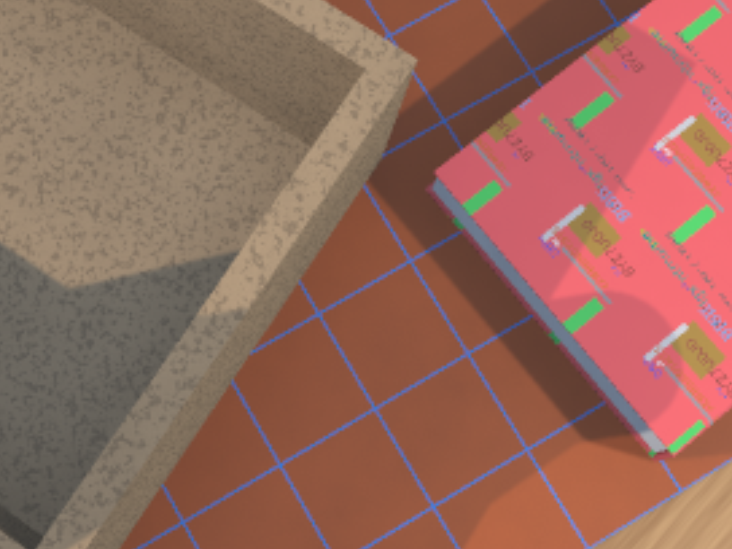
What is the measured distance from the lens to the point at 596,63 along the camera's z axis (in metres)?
0.58

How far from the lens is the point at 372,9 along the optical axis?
1.979 ft

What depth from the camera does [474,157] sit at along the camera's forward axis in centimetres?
56.8

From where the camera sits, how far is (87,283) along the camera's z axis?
1.868ft

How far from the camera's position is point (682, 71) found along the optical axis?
0.58 m

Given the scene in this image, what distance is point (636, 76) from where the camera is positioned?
57.9 cm

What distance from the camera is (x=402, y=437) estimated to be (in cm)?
57.2

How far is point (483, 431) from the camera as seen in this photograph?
0.57m

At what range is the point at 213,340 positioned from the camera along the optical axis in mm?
452
